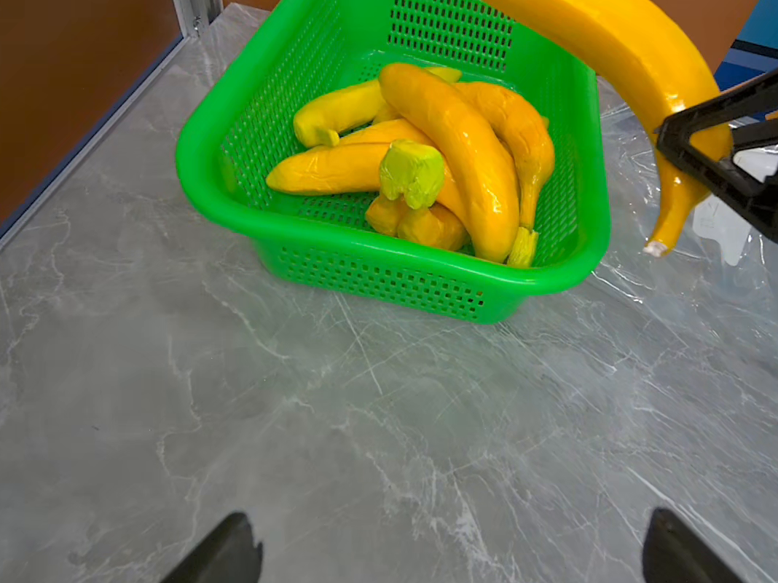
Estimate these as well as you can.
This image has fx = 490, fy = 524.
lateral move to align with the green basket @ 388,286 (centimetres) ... left by 4.3
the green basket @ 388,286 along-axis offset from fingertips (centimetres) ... 21.7
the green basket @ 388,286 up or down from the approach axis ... down
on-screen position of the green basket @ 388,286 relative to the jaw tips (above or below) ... above
